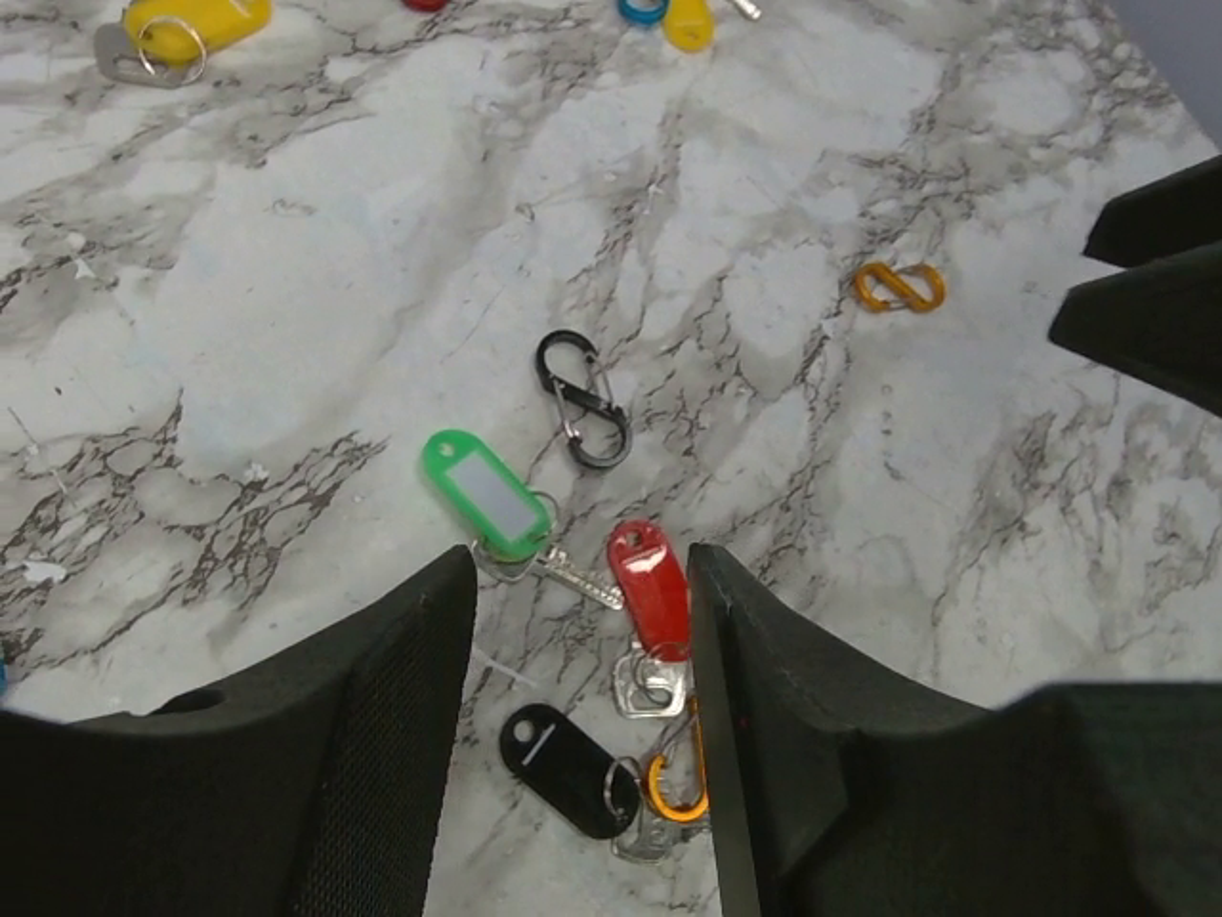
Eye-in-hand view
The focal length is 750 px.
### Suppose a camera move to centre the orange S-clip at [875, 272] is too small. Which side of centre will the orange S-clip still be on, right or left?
Right.

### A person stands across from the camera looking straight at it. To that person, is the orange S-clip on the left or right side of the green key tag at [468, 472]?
Left.

